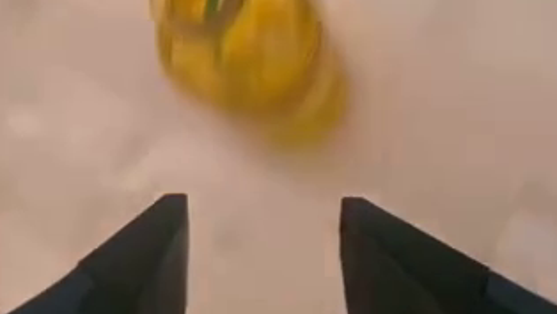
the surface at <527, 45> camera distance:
27.4 centimeters
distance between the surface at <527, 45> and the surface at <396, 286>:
22.5 centimeters
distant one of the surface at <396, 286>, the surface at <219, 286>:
The surface at <219, 286>
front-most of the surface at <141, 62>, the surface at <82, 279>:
The surface at <82, 279>
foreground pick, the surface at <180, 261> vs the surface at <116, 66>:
The surface at <180, 261>
